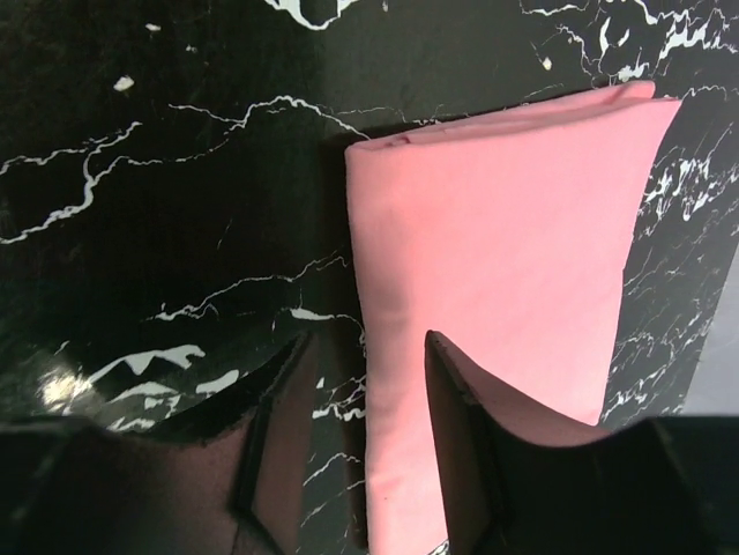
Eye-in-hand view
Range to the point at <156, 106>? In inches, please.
Close to 4.5 in.
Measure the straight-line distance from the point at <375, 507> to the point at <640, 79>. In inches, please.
Around 10.9 in.
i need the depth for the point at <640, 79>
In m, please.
About 0.260 m.
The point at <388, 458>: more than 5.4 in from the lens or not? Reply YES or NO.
YES.
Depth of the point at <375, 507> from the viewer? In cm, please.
It's 21.1 cm away.
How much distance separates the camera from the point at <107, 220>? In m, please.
Roughly 0.115 m.
